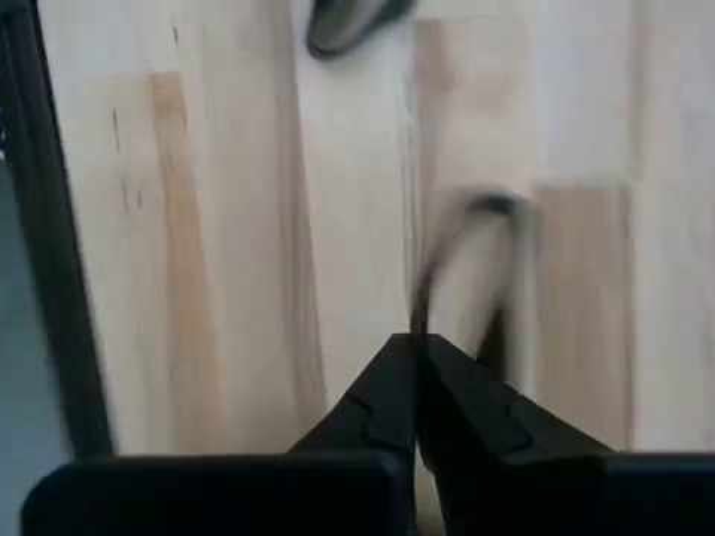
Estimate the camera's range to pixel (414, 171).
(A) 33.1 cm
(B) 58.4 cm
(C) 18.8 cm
(C)
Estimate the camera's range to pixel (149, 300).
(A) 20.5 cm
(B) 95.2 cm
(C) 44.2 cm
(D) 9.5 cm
(A)
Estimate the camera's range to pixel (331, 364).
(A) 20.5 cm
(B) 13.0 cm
(A)
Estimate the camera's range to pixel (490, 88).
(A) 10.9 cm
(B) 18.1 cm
(B)
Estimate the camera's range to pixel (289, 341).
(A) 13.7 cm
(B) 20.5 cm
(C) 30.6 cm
(B)
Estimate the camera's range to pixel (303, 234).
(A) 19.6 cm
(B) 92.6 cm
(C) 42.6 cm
(A)
